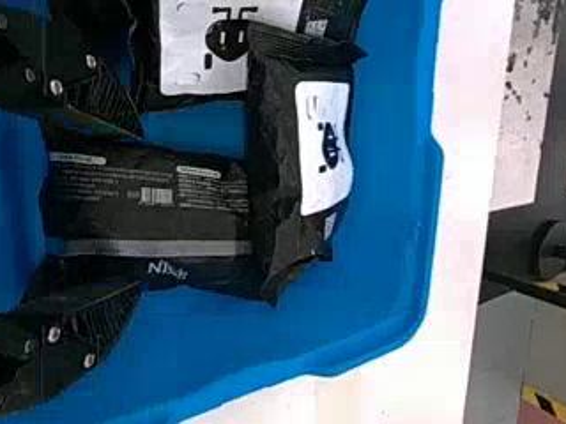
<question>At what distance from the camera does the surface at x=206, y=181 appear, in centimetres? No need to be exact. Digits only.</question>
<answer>19</answer>
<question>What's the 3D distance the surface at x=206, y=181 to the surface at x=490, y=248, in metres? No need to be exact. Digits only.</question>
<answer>1.90</answer>
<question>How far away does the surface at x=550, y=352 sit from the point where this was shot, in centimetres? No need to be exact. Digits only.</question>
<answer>207</answer>
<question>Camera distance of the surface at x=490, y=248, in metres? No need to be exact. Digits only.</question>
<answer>1.80</answer>
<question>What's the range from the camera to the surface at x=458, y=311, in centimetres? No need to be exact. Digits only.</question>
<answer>39</answer>
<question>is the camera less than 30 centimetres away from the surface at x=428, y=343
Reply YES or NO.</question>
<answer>NO</answer>
